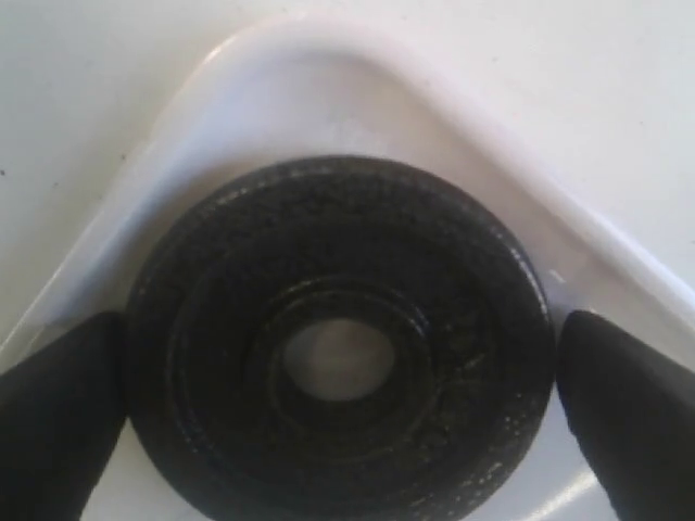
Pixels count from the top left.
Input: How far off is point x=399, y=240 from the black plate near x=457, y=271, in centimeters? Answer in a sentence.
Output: My estimate is 1.3 cm.
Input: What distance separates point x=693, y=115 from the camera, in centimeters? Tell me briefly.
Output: Around 11.4 cm.
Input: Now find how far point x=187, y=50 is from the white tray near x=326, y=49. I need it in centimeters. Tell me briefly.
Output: About 2.8 cm apart.
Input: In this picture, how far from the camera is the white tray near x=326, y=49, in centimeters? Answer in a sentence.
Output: It's roughly 10.3 cm from the lens.
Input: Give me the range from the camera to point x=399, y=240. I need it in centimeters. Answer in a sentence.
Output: Point x=399, y=240 sits about 9.7 cm away.
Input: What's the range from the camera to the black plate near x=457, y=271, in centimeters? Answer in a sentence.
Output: I'd estimate 9.9 cm.
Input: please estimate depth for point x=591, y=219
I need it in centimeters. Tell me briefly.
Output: Around 11.6 cm.
